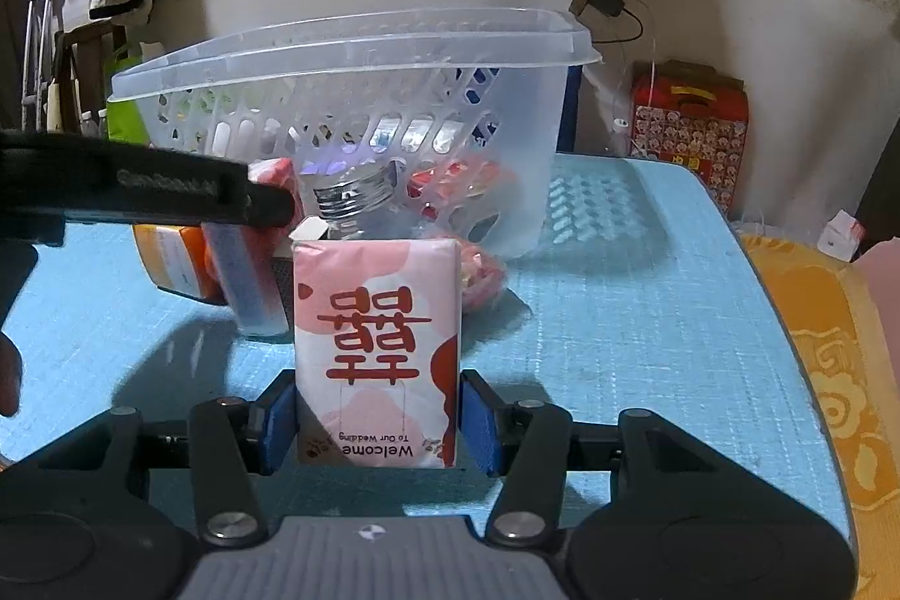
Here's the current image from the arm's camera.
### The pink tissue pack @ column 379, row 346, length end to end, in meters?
That's around 0.06 m.

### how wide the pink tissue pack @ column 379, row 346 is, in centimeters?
Around 4 cm, I'd say.

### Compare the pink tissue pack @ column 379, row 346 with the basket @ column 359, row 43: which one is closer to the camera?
The pink tissue pack is closer to the camera.

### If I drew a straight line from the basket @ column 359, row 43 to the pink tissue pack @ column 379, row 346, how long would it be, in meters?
It comes to 0.14 m.

